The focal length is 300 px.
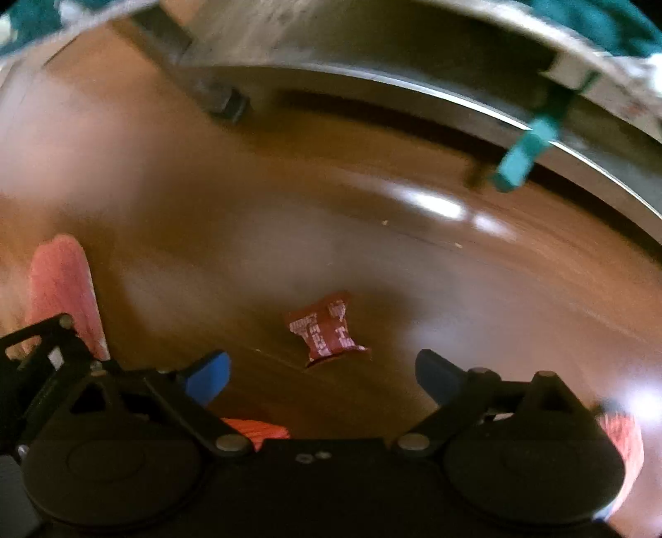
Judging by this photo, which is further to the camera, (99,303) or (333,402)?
(99,303)

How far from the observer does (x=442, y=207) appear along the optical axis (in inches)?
9.70

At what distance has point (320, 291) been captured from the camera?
26.8cm

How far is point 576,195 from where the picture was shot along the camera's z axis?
0.706 feet

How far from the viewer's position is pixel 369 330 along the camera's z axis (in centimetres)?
26.0

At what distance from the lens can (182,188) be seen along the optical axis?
0.970 feet

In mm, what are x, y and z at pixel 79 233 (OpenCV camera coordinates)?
(-346, -67, 332)

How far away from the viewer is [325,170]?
0.878 ft

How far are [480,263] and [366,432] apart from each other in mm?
181

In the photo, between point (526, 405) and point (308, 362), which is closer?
point (526, 405)

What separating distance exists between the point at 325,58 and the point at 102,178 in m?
0.333

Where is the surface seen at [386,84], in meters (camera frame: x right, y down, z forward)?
(0.040, -0.128, 0.170)

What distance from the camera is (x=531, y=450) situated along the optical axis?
4.6 centimetres

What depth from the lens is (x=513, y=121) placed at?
0.149 m

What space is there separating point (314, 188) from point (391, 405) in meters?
0.204

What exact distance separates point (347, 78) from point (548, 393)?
207 mm

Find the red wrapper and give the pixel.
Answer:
(327,329)

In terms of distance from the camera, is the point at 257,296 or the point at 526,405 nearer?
the point at 526,405
